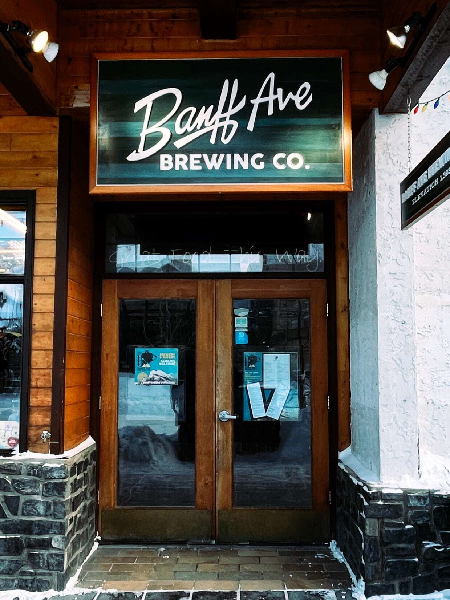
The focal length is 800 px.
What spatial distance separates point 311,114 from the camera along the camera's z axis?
18.1 ft

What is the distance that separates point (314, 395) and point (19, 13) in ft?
13.1

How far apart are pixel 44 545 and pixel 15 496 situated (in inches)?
15.2

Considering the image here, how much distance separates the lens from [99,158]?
18.2ft

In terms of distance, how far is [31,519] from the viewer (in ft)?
19.2

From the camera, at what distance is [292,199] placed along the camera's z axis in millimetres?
6972

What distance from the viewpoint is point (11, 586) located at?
19.2 feet

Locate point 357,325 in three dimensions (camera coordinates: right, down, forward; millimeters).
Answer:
(1063, 191, 6511)

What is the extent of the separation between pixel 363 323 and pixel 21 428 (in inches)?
106

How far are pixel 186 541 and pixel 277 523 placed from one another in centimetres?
78

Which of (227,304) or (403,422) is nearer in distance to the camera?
(403,422)

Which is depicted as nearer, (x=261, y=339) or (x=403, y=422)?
(x=403, y=422)

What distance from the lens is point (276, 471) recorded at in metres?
7.06

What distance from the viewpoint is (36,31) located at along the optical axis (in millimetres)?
4983

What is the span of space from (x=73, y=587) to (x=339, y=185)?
11.2ft

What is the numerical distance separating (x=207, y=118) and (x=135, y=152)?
56cm

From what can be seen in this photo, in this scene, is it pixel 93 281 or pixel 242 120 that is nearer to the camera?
pixel 242 120

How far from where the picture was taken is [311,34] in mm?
5751

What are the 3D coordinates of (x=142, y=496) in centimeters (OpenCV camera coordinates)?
(-70, 165, 707)

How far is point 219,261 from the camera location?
7.05m

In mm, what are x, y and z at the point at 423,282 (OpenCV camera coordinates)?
(1473, -137, 5970)
